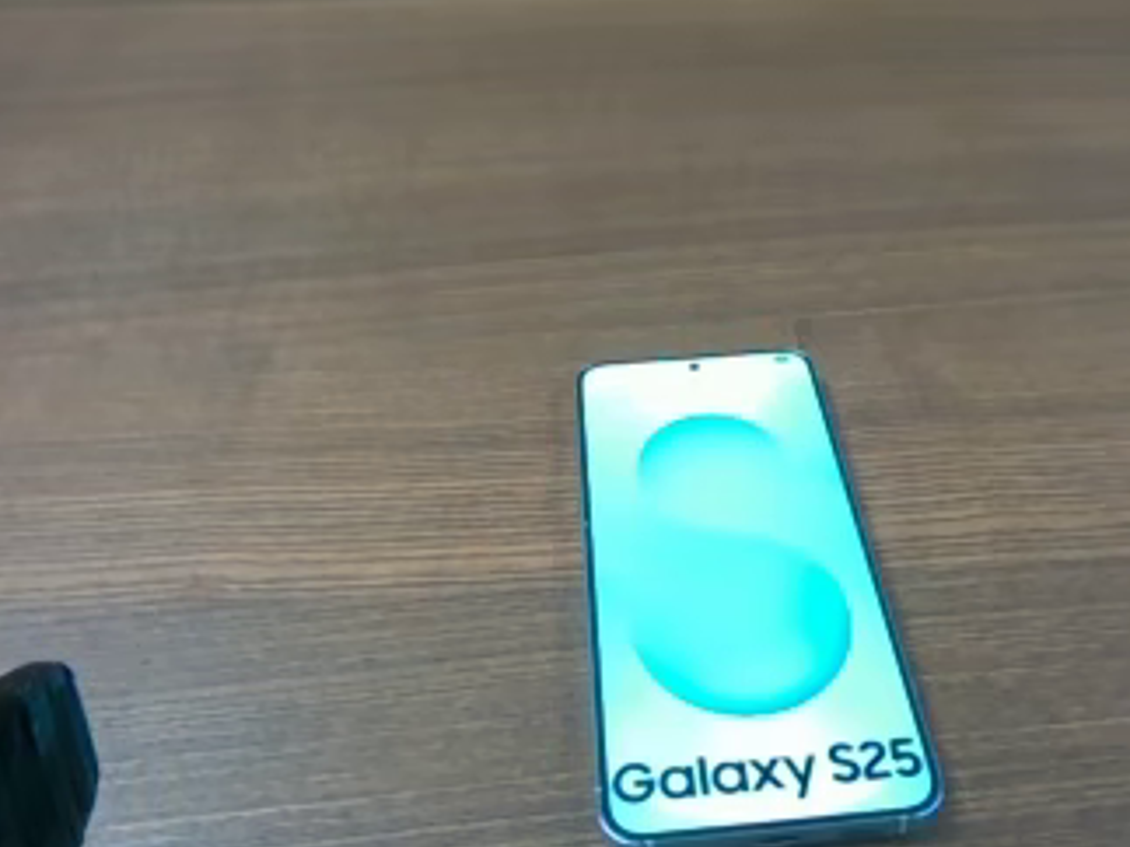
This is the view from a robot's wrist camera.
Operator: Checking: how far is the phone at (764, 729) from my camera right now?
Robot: It's roughly 237 millimetres from the lens.
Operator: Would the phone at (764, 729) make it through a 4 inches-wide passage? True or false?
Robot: true
